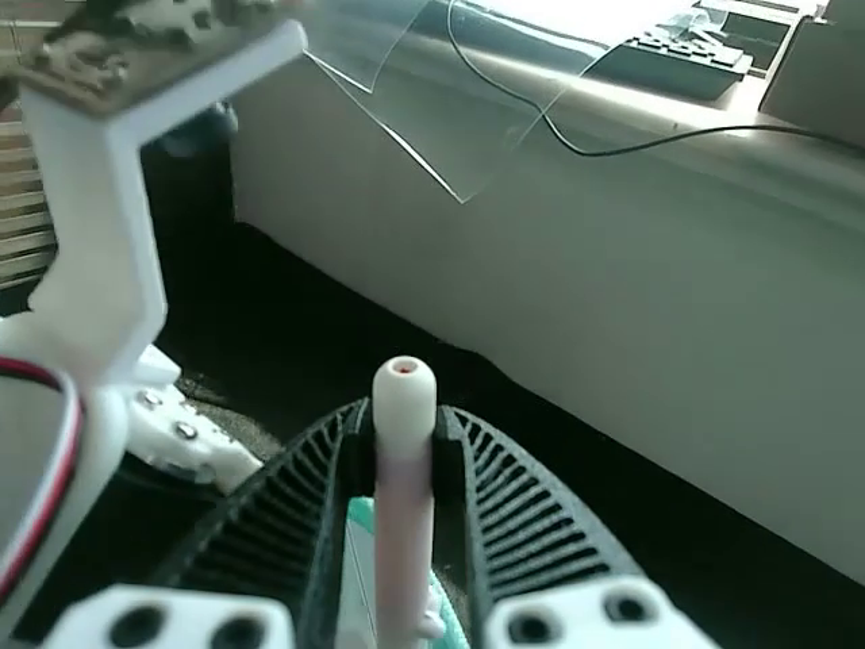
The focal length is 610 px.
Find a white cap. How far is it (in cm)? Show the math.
Location: (403, 384)
Edges: (404, 357), (404, 457)
Size in pixels = 457 - 357 = 100 px
True size: about 2.0 cm
Depth = focal length * true size / size in pixels = 610 * 2.0 / 100 = 12.2 cm
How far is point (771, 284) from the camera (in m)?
0.36
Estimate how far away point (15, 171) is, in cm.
52.1
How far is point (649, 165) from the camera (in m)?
0.36
